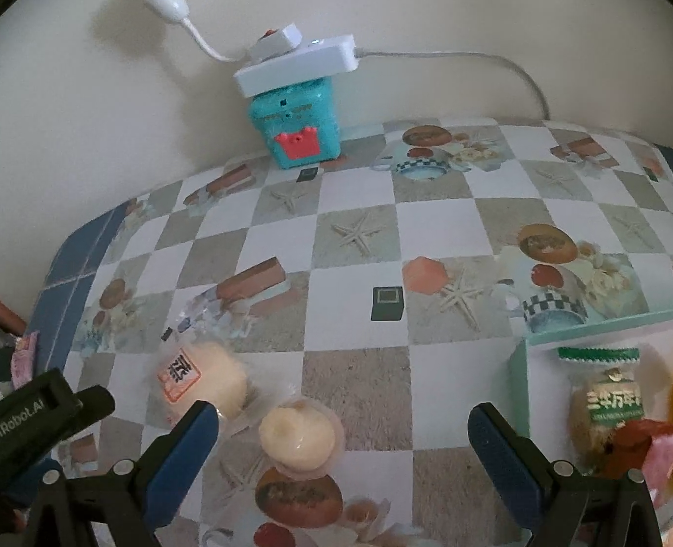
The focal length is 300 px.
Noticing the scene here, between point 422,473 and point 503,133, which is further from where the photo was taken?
point 503,133

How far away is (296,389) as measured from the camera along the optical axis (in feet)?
0.57

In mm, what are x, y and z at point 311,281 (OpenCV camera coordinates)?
(-18, 5, 216)

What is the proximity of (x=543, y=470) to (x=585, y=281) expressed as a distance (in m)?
0.17

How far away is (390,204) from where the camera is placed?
0.24m

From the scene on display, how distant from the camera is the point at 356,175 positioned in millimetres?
279

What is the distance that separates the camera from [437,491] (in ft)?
0.39

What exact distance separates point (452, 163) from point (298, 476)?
283mm

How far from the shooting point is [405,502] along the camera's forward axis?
0.395 feet

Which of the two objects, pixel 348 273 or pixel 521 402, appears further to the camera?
pixel 348 273

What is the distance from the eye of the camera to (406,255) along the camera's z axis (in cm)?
21.0

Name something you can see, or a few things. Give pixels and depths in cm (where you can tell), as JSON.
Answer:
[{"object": "white power strip", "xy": [296, 65], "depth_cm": 22.3}, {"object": "green-labelled pastry", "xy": [603, 411]}, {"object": "pale jelly cup", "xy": [299, 435], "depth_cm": 12.3}, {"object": "mint-green tray", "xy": [520, 371], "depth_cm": 12.9}, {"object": "teal toy box", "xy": [294, 121], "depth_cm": 25.9}]

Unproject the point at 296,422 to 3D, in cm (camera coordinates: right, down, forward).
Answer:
(-1.9, 6.9, 12.8)

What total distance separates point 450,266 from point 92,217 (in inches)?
24.06

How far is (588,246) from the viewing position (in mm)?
178

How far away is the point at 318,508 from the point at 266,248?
0.646ft

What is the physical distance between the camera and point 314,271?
0.22 meters
